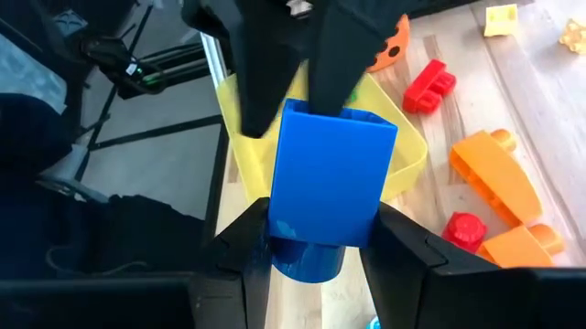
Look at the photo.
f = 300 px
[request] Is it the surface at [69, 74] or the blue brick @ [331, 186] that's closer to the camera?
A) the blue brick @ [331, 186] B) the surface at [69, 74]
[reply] A)
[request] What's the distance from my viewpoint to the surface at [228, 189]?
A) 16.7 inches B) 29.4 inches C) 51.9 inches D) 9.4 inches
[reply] A)
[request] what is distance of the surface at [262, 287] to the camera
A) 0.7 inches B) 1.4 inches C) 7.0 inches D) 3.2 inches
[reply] D)
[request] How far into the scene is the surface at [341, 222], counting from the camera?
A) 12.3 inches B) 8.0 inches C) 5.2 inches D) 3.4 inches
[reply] D)
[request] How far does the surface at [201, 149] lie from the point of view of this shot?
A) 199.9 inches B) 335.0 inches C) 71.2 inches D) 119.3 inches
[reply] C)
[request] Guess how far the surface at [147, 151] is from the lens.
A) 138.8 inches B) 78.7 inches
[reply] B)
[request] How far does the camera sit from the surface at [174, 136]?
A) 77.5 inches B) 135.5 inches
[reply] A)
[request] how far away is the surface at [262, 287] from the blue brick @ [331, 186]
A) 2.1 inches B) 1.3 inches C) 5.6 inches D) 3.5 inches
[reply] B)
